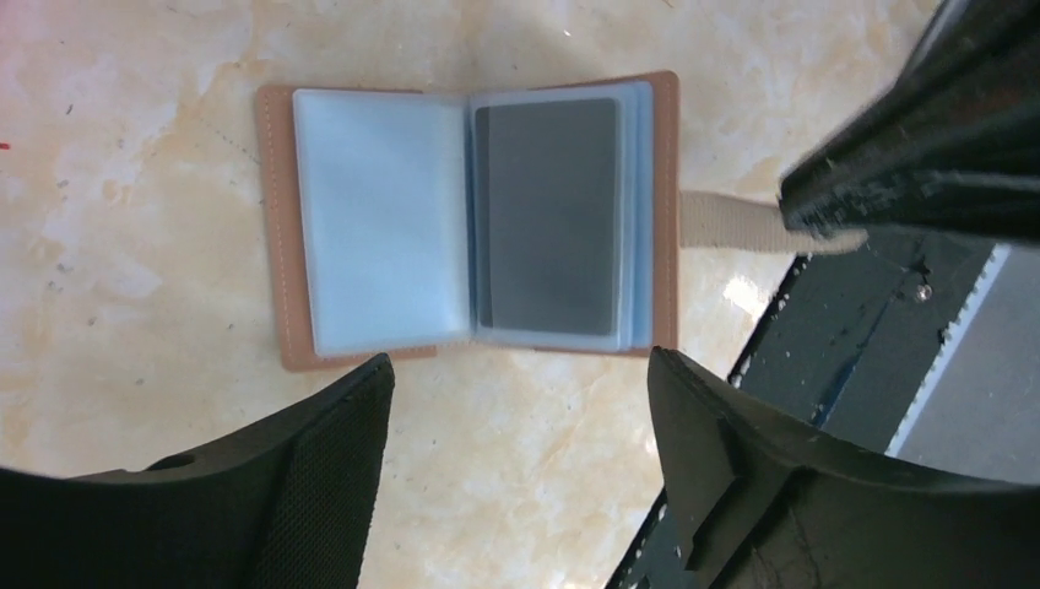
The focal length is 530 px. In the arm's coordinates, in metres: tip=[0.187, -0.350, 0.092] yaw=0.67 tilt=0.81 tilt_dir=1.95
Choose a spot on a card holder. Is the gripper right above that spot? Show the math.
Card holder: at (464, 230)
Going straight down, the gripper lands at: (479, 326)
Error right in the image: about -0.005 m
Error up in the image: about 0.039 m
Image right, in the arm's axes = (cos(yaw), sin(yaw)) = (cos(0.67), sin(0.67)) = (0.784, 0.621)
Image up, in the arm's axes = (-sin(yaw), cos(yaw)) = (-0.621, 0.784)
Move = error right * image right + error up * image up = -0.005 * (0.784, 0.621) + 0.039 * (-0.621, 0.784) = (-0.028, 0.027) m
Goal = tip + move = (0.187, -0.350) + (-0.028, 0.027) = (0.159, -0.323) m
Length of the move = sqrt((-0.028)^2 + 0.027^2) = 0.039 m
Lined up (within 0.02 m)? 0.039 >= 0.02, so no
